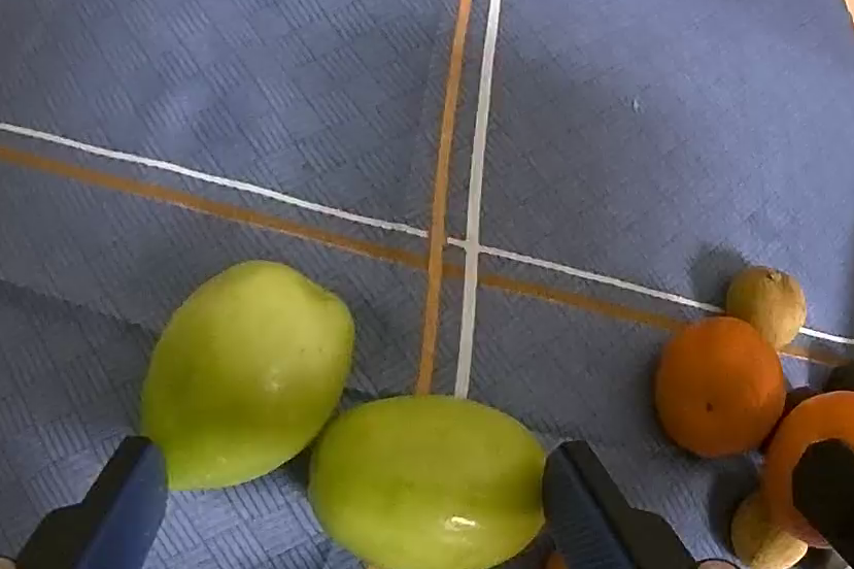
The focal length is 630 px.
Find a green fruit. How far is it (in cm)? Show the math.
Location: (248, 367)
Edges: (161, 335), (319, 431)
Span in the image = sqrt((319 - 161)^2 + (431 - 335)^2) = 185 px
Actual span: about 3.7 cm
Depth = focal length * actual span / span in the image = 630 * 3.7 / 185 = 12.6 cm
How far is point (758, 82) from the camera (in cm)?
19.6
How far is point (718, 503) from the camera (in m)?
0.153
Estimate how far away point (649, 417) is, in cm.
15.8
